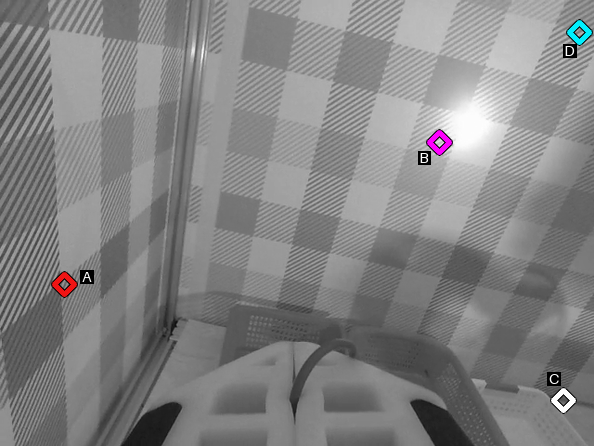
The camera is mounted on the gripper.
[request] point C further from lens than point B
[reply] Yes.
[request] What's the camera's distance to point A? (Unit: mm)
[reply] The camera depth at point A is 421mm.
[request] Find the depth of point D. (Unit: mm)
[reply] The picture puts point D at a depth of 629mm.
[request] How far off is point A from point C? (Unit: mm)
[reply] Point C and point A sit about 1174mm from each other.
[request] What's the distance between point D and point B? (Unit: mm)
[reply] Taking depth into account, point D and point B are 285mm apart.
